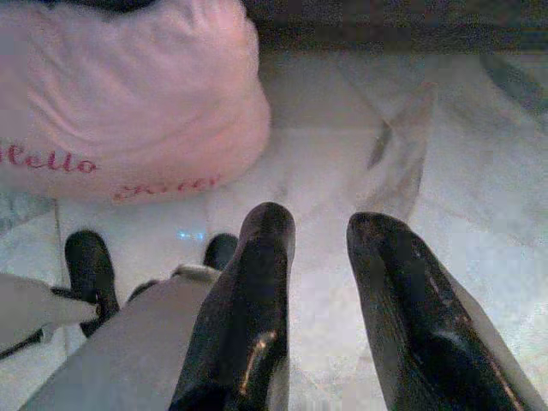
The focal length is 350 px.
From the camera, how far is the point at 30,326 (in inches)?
15.22

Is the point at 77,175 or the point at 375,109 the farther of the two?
the point at 375,109

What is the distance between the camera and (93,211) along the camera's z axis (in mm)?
587

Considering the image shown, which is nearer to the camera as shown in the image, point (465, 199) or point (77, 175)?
point (77, 175)

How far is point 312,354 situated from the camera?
617 mm

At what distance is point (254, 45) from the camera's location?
0.354m

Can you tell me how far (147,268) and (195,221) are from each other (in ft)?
0.377

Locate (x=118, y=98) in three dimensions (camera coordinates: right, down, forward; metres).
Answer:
(-0.145, -0.095, 0.322)

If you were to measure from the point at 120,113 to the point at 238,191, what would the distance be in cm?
29.8

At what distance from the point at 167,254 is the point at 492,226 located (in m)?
0.610

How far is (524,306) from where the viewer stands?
67.1cm

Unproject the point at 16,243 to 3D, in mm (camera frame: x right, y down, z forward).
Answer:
(-430, 70, 577)

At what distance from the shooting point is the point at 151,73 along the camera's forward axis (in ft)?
0.992

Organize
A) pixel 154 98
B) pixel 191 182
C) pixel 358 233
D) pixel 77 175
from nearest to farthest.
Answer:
pixel 358 233 < pixel 154 98 < pixel 77 175 < pixel 191 182

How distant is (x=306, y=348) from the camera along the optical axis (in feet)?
2.022

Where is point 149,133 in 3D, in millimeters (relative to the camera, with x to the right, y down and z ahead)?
(-132, -72, 367)

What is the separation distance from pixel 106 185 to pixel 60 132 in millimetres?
102

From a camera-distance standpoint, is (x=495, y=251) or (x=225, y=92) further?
(x=495, y=251)

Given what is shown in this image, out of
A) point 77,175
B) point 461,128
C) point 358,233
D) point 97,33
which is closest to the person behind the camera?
point 358,233

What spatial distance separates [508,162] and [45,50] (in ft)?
2.470

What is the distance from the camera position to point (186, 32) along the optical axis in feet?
0.919

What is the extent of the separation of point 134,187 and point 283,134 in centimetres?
28.0

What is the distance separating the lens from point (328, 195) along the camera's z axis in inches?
25.07
